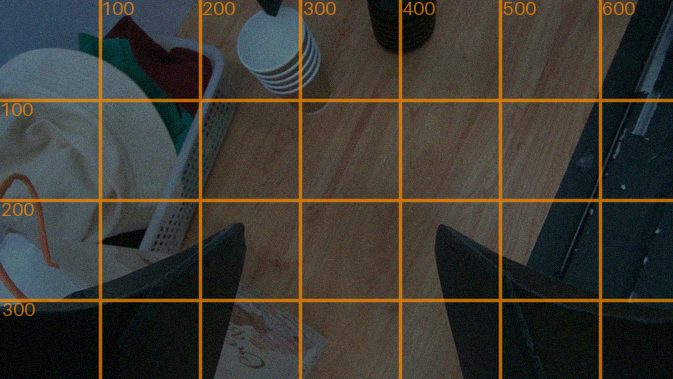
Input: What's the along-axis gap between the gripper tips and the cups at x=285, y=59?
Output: Around 293 millimeters
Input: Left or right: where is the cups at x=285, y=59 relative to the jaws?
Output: Left
